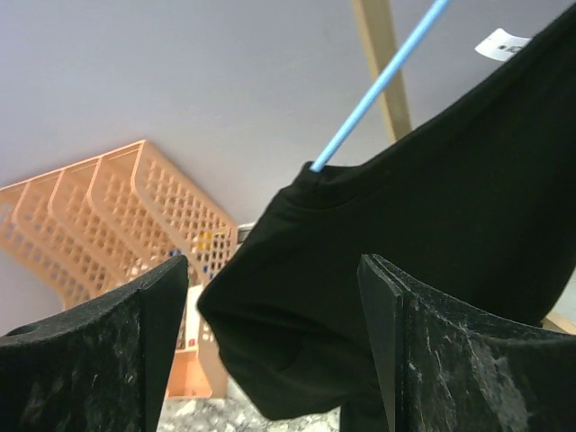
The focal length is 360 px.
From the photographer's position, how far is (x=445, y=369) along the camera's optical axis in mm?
72

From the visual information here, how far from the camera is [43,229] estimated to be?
0.589 metres

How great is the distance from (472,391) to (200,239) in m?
0.563

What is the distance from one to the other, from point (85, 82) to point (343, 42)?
1.032 ft

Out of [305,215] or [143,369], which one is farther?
[305,215]

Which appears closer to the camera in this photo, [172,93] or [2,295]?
[172,93]

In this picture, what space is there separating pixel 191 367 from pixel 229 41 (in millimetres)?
505

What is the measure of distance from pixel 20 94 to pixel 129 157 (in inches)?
5.83

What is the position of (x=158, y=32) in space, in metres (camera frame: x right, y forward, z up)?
(-0.140, 0.376, 0.198)

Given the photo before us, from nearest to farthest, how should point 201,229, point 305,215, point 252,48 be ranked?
point 305,215 < point 252,48 < point 201,229

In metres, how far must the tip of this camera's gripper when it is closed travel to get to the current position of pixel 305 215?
0.024

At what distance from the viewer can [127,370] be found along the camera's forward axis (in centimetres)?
9.1

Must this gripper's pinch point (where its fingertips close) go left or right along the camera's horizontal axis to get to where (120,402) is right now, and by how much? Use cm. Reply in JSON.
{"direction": "left", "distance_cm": 3.5}

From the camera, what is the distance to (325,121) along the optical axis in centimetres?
48.4

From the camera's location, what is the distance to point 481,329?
0.227ft

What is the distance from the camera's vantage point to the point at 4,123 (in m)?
0.490

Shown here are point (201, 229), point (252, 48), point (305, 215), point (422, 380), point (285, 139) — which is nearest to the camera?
point (422, 380)

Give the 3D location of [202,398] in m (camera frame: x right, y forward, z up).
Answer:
(-0.135, 0.540, -0.277)

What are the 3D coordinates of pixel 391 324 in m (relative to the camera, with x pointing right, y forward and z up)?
(0.031, 0.106, -0.032)

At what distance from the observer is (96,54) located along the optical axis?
399mm

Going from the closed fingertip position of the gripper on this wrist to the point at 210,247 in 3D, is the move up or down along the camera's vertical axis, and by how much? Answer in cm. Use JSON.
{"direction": "down", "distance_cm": 3.3}

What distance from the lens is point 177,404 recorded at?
23.20 inches

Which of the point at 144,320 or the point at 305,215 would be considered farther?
the point at 305,215

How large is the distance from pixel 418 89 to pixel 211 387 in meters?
0.513

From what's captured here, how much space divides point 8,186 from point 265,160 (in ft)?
1.471

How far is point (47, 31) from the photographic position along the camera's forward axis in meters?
0.376

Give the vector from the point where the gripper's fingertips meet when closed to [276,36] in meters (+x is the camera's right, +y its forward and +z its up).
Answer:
(-0.007, 0.229, 0.213)
